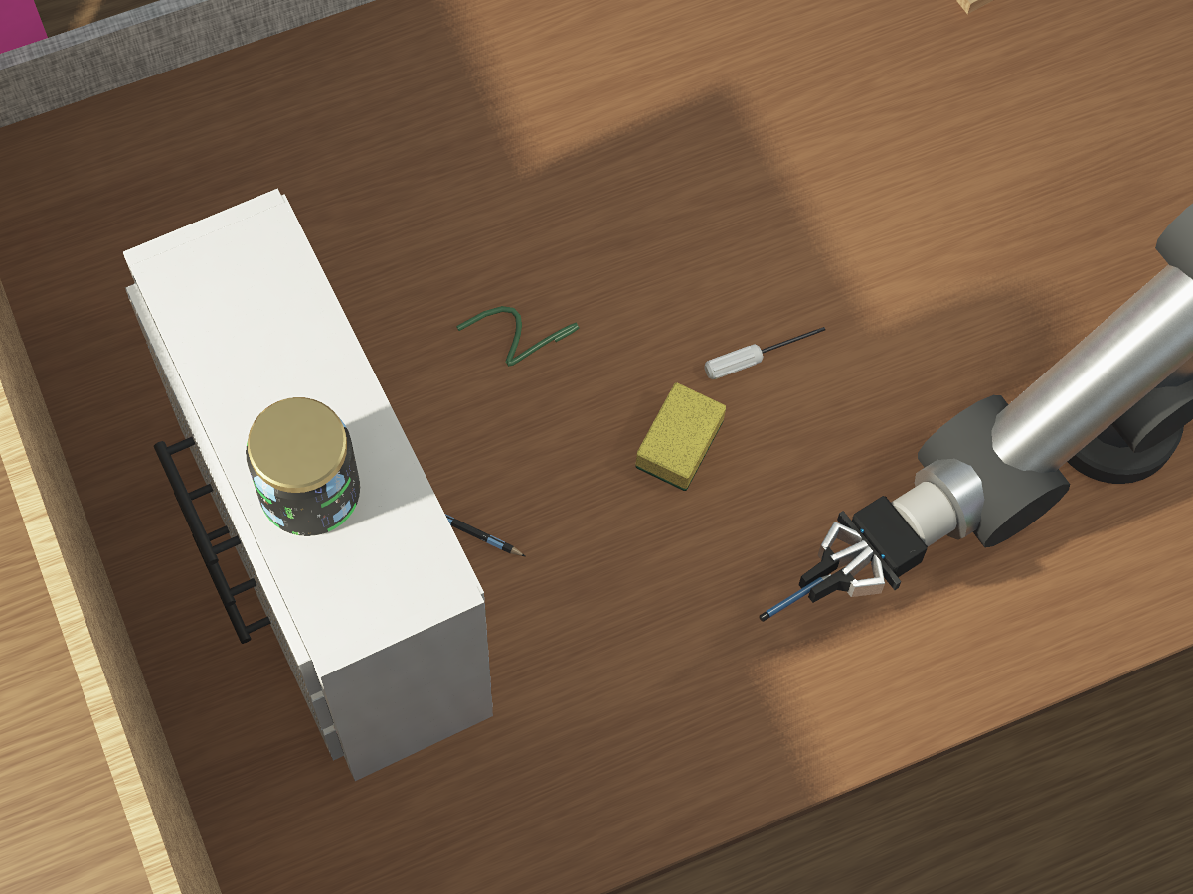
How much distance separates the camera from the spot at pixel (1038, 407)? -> About 2.15 meters
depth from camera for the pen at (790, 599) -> About 2.15 meters
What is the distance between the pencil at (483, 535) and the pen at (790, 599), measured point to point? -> About 0.34 meters
